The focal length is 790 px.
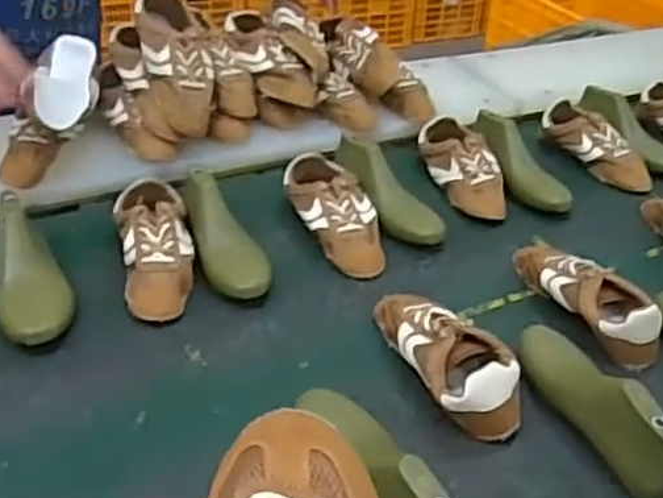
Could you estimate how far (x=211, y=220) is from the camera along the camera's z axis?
106.2 centimetres

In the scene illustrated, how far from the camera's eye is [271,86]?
1.297 m

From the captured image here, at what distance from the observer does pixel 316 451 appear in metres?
0.366

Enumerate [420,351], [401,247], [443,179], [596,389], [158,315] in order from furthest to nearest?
[443,179] > [401,247] > [158,315] > [420,351] > [596,389]

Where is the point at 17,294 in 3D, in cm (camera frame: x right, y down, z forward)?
(-36.0, 5.2, 96.2)

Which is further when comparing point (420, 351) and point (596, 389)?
point (420, 351)

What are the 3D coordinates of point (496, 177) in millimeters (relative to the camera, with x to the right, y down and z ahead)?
(258, -112, 1216)

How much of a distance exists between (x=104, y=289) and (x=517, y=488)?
22.03 inches

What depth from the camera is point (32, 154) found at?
45.49 inches

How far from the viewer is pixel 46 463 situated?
0.813m

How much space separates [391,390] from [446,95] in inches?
30.41

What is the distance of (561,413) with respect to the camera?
84.3 centimetres

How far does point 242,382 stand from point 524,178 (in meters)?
0.581

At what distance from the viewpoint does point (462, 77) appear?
155.0 centimetres

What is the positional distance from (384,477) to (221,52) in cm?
81.1

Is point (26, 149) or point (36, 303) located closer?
point (36, 303)

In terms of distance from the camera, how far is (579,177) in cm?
130.1

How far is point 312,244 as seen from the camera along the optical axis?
3.658ft

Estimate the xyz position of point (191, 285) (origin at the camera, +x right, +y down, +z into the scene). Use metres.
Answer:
(-0.174, 0.045, 1.024)

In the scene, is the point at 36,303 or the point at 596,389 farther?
the point at 36,303

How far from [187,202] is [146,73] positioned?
0.236 meters

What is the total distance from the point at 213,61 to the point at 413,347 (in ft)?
1.993

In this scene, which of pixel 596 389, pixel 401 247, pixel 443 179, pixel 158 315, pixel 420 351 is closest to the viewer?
pixel 596 389
